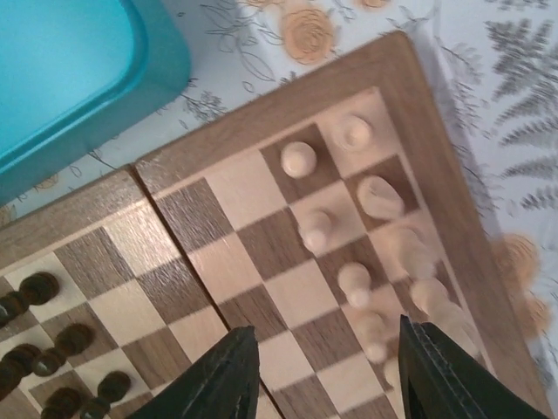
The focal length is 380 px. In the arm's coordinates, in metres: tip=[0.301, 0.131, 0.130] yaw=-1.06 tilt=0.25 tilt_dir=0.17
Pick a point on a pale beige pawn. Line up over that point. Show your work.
Pale beige pawn: pixel (354, 278)
Going straight down, the gripper lands at: (323, 240)
Gap right in the picture ≈ 0.015 m
Gap up in the picture ≈ -0.018 m
Picture right, in the arm's axes = (cos(yaw), sin(yaw)) = (cos(-1.06), sin(-1.06)) = (0.489, -0.872)
Picture up, in the arm's axes = (-sin(yaw), cos(yaw)) = (0.872, 0.489)
Move = gap right × picture right + gap up × picture up = 0.015 × (0.489, -0.872) + (-0.018) × (0.872, 0.489) = (-0.008, -0.022) m
Goal = tip + move = (0.301, 0.131) + (-0.008, -0.022) = (0.293, 0.109) m
Distance to move = √((-0.008)² + (-0.022)²) = 0.023 m
Lined up already (within 0.02 m)? 0.023 ≥ 0.02, so no
